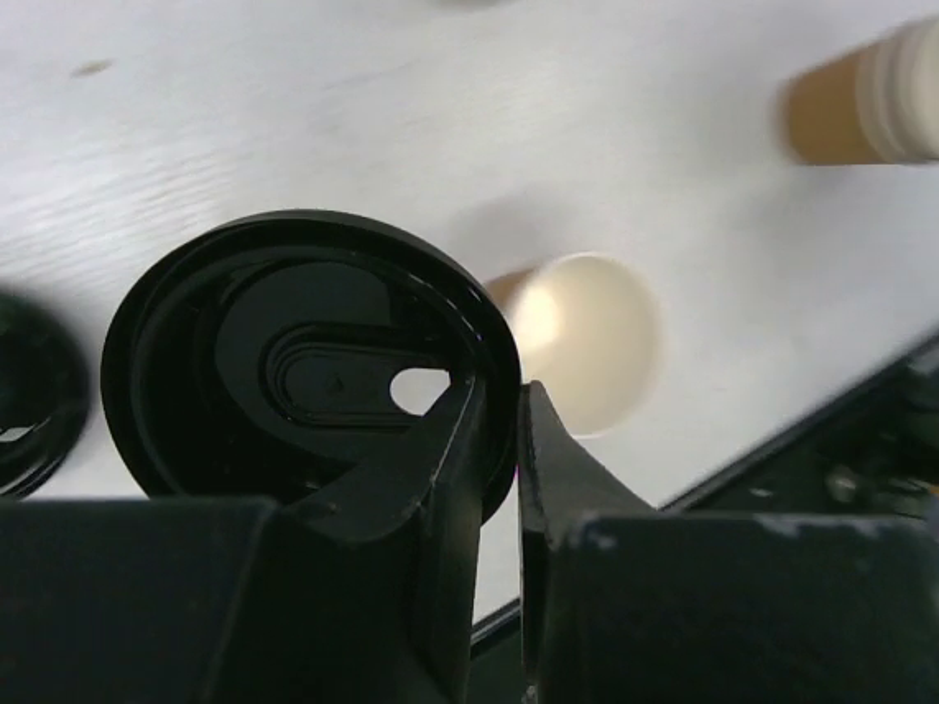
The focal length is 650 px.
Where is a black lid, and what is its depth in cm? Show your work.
Pixel: (257, 349)
Opposite edges: (105, 344), (519, 371)
Apparent span = √((519 - 105)² + (371 - 344)²) = 415 px
True span ≈ 8.7 cm
Distance from the camera = focal length · true span / apparent span = 650 · 8.7 / 415 = 13.6 cm
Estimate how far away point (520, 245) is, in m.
0.38
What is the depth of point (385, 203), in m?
0.35
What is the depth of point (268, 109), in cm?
31.5
